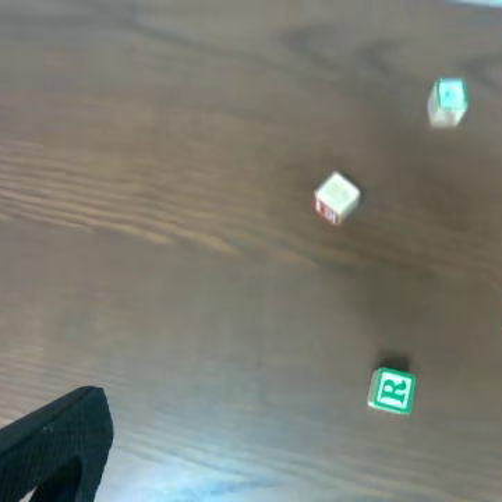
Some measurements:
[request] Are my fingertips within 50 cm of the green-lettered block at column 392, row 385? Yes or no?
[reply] yes
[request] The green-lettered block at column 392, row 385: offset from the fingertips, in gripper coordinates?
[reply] 6.1 cm to the right; 17.8 cm down; 20.1 cm forward
